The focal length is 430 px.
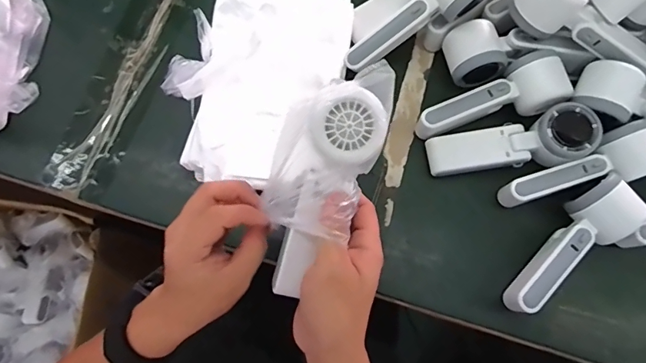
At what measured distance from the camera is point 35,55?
0.49 m

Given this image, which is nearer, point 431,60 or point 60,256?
point 431,60

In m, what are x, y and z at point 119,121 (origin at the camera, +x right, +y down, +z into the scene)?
(-0.225, -0.066, 0.478)

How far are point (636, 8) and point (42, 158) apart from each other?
2.100ft

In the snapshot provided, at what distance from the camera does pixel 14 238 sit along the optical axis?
2.852 feet

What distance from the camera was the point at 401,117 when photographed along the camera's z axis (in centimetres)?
48.9

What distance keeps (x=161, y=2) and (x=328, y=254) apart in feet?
1.31

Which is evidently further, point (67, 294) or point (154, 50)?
point (67, 294)

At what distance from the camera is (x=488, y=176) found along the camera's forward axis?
46.7 cm

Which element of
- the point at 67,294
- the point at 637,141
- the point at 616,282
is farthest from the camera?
the point at 67,294

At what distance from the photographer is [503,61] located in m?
0.46

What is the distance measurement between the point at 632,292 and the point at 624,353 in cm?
7.5

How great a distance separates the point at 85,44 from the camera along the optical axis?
1.667 ft

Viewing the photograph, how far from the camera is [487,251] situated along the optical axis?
456 millimetres

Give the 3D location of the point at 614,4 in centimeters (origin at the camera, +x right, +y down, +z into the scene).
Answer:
(29.5, -18.0, 43.8)

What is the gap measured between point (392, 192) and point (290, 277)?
0.18m

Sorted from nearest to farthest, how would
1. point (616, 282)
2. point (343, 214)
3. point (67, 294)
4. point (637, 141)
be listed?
point (343, 214)
point (637, 141)
point (616, 282)
point (67, 294)

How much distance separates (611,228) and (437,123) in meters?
0.19

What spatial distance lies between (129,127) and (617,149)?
0.51 m

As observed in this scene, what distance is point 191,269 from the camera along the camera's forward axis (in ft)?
1.05

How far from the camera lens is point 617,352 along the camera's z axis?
1.393 feet

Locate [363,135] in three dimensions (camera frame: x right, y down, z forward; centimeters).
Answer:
(2.9, -3.3, 31.1)

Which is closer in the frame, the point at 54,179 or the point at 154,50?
the point at 54,179
